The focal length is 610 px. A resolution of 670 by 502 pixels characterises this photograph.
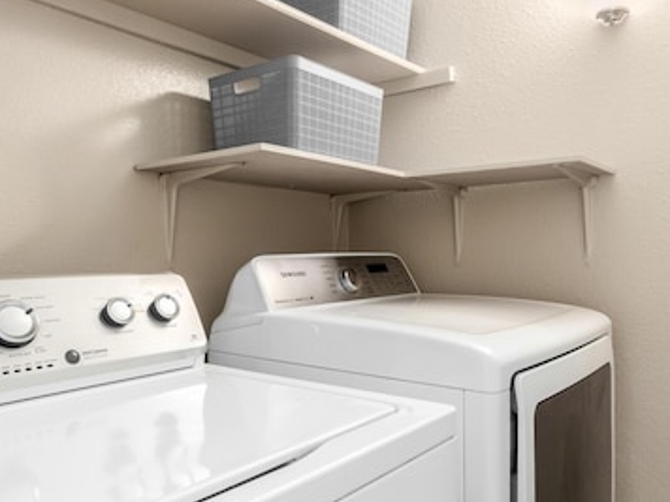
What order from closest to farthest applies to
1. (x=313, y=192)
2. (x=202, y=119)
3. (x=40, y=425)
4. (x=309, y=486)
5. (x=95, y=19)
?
(x=309, y=486) < (x=40, y=425) < (x=95, y=19) < (x=202, y=119) < (x=313, y=192)

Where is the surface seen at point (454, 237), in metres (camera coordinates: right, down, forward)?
(0.40, -0.04, 2.04)

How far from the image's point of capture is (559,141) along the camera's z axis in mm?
1828

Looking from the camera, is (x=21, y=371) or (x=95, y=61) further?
(x=95, y=61)

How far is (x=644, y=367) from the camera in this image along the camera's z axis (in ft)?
5.48

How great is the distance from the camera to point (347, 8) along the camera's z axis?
1.77 metres

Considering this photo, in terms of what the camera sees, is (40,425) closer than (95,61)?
Yes

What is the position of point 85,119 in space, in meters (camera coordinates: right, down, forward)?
(-0.58, -0.31, 1.46)

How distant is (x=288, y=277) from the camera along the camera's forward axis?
1.52m

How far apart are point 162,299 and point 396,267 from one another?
35.2 inches

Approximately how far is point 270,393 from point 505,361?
1.35ft

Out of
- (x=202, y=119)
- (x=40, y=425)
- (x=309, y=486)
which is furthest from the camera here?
(x=202, y=119)

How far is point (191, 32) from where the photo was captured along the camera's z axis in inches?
66.6

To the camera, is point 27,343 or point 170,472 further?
point 27,343

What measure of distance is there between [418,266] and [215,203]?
2.42ft

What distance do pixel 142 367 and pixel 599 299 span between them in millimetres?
1269

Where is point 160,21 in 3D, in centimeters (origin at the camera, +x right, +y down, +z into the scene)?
(-45, -59, 161)

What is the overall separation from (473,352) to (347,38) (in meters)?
1.02

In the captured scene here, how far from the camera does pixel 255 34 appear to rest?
1690mm

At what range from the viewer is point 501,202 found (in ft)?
6.35

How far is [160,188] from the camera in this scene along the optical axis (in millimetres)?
1625

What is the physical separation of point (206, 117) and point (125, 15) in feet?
1.10

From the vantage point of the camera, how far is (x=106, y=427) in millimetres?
865
